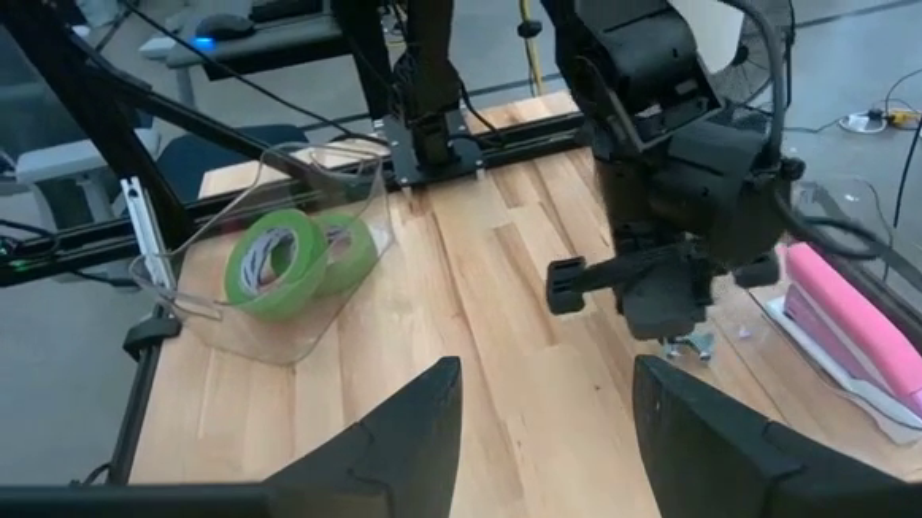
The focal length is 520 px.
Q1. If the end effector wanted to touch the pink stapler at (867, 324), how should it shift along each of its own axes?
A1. 28.4 cm right; 11.7 cm down; 28.3 cm forward.

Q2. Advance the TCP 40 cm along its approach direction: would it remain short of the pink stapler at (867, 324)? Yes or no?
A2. No.

